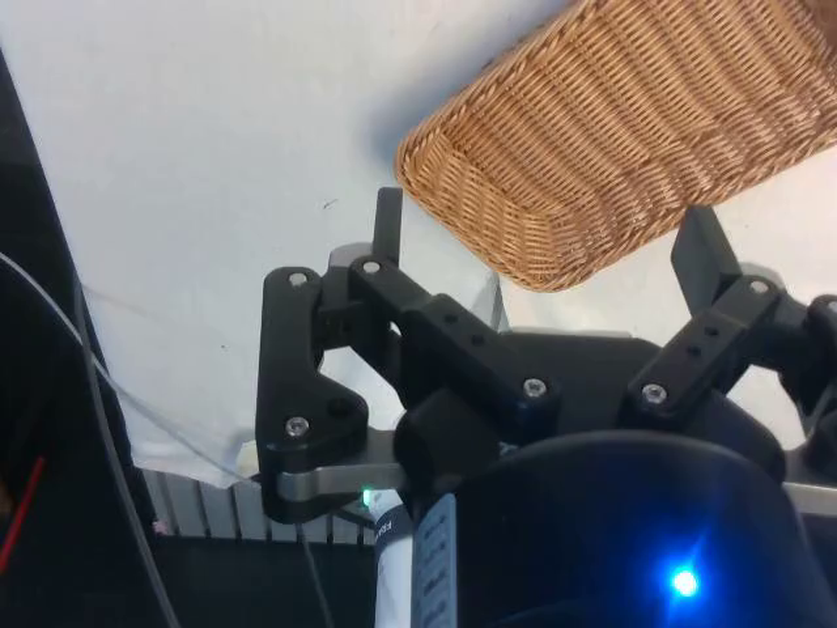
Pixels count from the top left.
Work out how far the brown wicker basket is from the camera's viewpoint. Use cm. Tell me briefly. The distance between the lens and the brown wicker basket is 59.4 cm.
